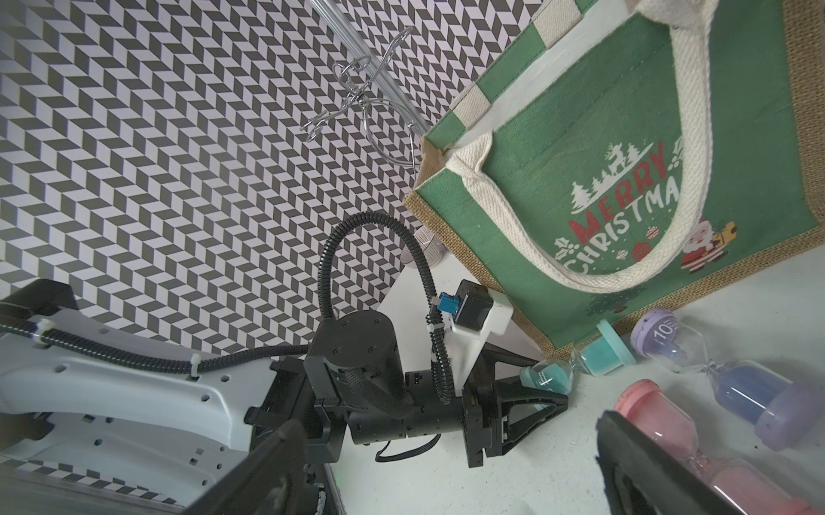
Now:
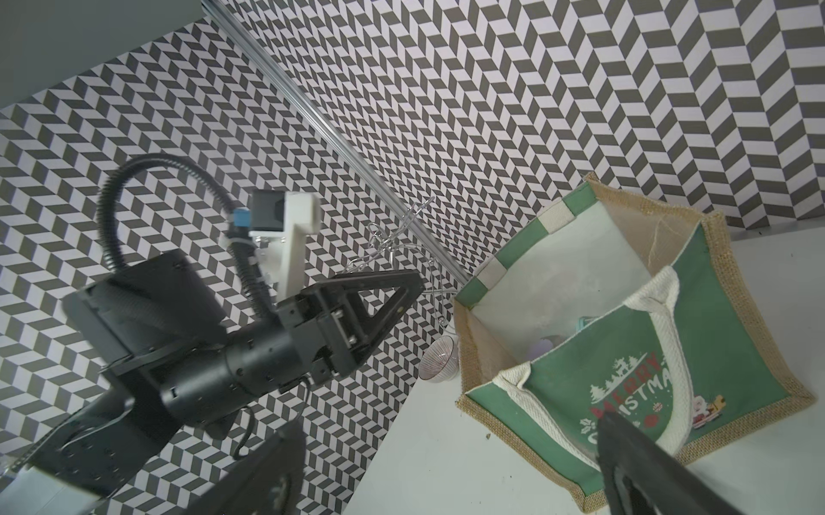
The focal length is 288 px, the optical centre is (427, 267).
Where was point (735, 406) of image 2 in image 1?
[747, 239]
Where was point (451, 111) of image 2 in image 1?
out of view
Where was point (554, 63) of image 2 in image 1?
out of view
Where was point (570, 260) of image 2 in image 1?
hidden
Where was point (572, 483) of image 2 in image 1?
[541, 334]
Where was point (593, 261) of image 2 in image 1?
hidden
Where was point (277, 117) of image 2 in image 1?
out of view
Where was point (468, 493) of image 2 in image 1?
hidden
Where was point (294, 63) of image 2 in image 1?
out of view
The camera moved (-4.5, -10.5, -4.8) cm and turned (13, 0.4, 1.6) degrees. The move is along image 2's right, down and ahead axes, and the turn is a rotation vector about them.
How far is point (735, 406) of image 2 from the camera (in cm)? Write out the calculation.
Match in image 1: (747, 239)
Lens distortion: small, but non-square pixels can throw off triangulation
Estimated depth ≈ 28.7 cm
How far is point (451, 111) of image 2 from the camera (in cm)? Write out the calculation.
Match in image 1: out of view, so can't triangulate
Estimated depth ≈ 54.1 cm
